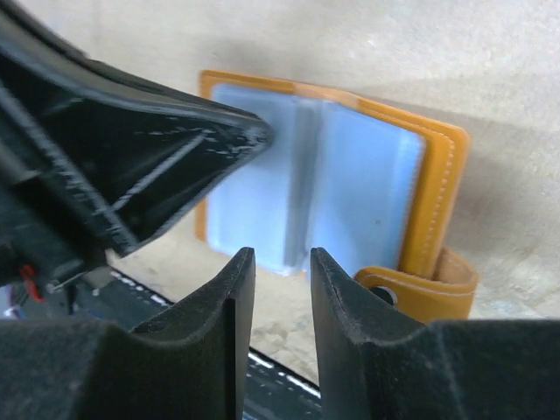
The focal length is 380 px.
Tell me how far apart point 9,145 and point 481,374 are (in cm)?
13.0

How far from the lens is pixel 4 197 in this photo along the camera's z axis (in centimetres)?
11.4

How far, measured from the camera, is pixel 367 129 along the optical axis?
0.471ft

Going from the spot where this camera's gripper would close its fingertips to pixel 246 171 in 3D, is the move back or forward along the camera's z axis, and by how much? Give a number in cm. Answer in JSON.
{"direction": "forward", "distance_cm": 5.2}

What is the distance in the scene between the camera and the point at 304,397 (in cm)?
24.9

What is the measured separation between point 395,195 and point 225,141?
77mm

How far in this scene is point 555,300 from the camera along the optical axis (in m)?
0.154

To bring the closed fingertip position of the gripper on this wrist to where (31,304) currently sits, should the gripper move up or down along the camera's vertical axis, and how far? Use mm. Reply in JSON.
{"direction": "down", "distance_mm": 88}

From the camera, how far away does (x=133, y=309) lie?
32.7 cm

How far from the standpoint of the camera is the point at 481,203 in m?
0.159

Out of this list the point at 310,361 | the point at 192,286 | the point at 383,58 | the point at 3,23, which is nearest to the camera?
the point at 3,23

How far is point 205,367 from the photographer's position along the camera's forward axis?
0.060 meters

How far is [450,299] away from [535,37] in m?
0.098

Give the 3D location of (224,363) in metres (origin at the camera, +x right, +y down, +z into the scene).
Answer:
(-0.011, 0.031, 0.077)

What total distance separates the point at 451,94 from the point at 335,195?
0.062 metres

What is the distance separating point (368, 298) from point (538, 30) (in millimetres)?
116

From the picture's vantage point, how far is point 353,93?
0.564 ft

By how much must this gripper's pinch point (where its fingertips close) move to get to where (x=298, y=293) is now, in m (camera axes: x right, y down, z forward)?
(0.010, 0.032, 0.078)

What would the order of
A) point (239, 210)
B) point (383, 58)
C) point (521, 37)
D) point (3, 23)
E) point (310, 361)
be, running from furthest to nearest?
1. point (310, 361)
2. point (239, 210)
3. point (383, 58)
4. point (521, 37)
5. point (3, 23)

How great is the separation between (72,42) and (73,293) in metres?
0.231

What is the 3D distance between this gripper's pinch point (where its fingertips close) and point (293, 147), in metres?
0.060

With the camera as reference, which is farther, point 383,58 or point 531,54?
point 383,58

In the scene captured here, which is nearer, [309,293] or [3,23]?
[3,23]

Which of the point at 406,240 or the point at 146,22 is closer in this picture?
the point at 406,240

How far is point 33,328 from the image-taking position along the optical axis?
35mm

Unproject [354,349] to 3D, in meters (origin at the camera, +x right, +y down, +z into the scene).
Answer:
(0.011, 0.020, 0.055)

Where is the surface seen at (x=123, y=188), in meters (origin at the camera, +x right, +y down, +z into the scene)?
(-0.060, -0.008, 0.148)
